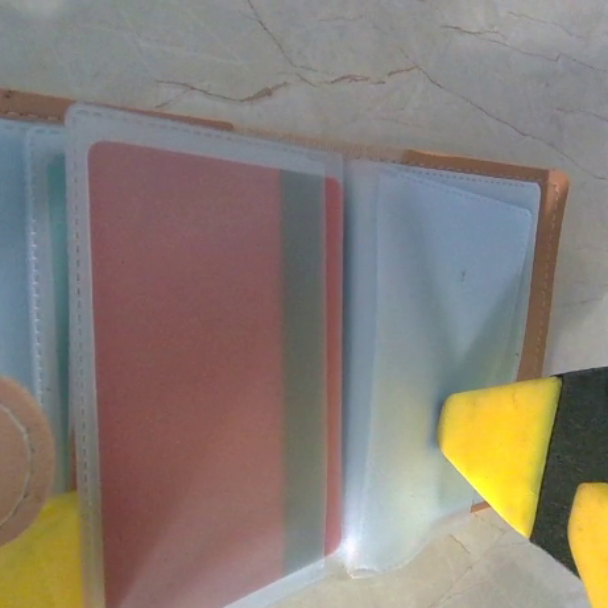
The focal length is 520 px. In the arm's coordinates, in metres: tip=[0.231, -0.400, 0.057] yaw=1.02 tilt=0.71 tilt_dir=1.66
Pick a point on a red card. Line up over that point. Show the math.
Red card: at (189, 381)
Where the gripper would land: (284, 478)
Error right in the picture ~ -0.021 m
Error up in the picture ~ 0.023 m
Picture right, in the arm's axes = (cos(yaw), sin(yaw)) = (cos(1.02), sin(1.02)) = (0.523, 0.852)
Picture up, in the arm's axes = (-sin(yaw), cos(yaw)) = (-0.852, 0.523)
Move = error right * picture right + error up * picture up = -0.021 * (0.523, 0.852) + 0.023 * (-0.852, 0.523) = (-0.031, -0.006) m
Goal = tip + move = (0.231, -0.400) + (-0.031, -0.006) = (0.200, -0.406) m
Distance to move = sqrt((-0.031)**2 + (-0.006)**2) = 0.032 m
Lined up before the move (within 0.02 m)? 0.032 >= 0.02, so no
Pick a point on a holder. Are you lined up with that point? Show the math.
Holder: at (446, 304)
Where the gripper would land: (284, 478)
Error right in the picture ~ 0.050 m
Error up in the picture ~ 0.037 m
Picture right, in the arm's axes = (cos(yaw), sin(yaw)) = (cos(1.02), sin(1.02)) = (0.523, 0.852)
Picture up, in the arm's axes = (-sin(yaw), cos(yaw)) = (-0.852, 0.523)
Move = error right * picture right + error up * picture up = 0.050 * (0.523, 0.852) + 0.037 * (-0.852, 0.523) = (-0.005, 0.062) m
Goal = tip + move = (0.231, -0.400) + (-0.005, 0.062) = (0.226, -0.338) m
Distance to move = sqrt((-0.005)**2 + 0.062**2) = 0.062 m
Lined up (within 0.02 m)? 0.062 >= 0.02, so no
